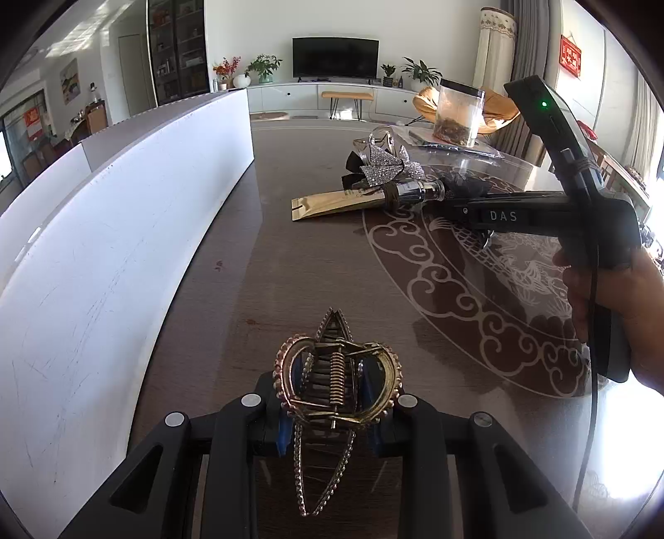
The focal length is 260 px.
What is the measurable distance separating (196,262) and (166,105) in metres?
0.239

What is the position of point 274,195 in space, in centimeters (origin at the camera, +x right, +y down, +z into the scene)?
(-5.0, -9.2, 23.9)

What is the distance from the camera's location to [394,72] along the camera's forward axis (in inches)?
76.16

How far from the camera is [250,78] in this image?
2.042 m

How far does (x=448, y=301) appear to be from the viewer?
0.160 meters

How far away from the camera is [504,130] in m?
1.789

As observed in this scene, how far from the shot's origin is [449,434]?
0.210ft

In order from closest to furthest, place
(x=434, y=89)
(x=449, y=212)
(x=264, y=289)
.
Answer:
(x=264, y=289) < (x=449, y=212) < (x=434, y=89)

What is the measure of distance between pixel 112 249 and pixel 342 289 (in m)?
0.138

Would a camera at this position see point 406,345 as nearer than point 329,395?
No

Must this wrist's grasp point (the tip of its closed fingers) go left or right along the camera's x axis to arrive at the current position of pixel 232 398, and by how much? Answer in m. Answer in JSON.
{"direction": "left", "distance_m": 0.048}

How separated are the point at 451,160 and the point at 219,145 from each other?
337mm

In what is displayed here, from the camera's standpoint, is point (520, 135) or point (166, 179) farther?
point (520, 135)

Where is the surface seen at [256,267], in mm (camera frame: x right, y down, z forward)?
(-49, -14, 176)

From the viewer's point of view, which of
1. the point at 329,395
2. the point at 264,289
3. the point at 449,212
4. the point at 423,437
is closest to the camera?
the point at 423,437

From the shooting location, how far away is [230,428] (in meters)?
0.063

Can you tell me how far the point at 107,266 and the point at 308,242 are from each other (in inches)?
5.51

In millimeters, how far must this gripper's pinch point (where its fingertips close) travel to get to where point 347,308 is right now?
36

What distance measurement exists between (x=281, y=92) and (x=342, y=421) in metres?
2.973

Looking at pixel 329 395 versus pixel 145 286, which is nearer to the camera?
pixel 329 395

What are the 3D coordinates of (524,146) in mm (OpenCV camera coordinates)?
(1964, -1391, 1648)

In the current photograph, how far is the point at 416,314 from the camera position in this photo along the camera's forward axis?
0.153 meters

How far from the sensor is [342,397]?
8.4 cm

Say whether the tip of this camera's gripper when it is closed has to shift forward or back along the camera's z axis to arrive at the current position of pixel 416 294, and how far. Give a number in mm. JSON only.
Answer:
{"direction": "forward", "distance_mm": 32}

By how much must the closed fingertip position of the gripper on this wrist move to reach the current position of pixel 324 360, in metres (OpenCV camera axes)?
(0.000, -0.006, -0.031)

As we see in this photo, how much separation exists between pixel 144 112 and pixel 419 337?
16.08 inches

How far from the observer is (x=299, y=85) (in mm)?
2037
